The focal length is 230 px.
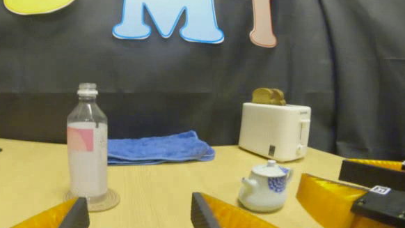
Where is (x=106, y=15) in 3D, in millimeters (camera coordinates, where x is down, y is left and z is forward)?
(-376, 299, 621)

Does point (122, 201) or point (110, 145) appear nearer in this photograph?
point (122, 201)

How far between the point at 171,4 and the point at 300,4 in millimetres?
701

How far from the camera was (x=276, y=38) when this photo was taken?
87.5 centimetres

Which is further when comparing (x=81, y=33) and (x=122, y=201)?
(x=81, y=33)

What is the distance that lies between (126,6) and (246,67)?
0.501 m

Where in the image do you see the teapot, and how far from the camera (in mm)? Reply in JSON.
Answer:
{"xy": [264, 186], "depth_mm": 333}

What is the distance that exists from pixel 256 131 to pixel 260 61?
33.2 centimetres

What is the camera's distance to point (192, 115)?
763 mm

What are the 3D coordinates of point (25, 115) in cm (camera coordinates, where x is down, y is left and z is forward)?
(1.3, 56.5, 55.0)

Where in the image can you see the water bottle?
(88, 144)

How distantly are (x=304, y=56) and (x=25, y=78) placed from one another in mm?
1148

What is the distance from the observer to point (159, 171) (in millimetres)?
506

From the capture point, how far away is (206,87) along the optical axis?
76.6cm

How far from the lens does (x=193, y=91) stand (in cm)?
75.0

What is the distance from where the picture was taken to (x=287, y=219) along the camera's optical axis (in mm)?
302

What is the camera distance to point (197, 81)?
75.2 centimetres

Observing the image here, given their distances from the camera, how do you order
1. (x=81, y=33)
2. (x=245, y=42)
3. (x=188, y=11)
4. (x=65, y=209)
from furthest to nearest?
(x=245, y=42) > (x=188, y=11) > (x=81, y=33) > (x=65, y=209)

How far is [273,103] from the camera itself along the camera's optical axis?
2.181ft
